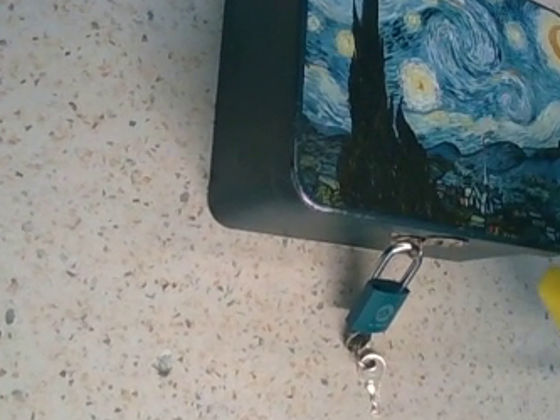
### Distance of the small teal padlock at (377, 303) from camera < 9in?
no

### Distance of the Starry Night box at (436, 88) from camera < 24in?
yes

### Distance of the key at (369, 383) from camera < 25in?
yes

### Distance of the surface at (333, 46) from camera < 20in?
yes

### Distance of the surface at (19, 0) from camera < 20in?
yes

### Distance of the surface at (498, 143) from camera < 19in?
yes

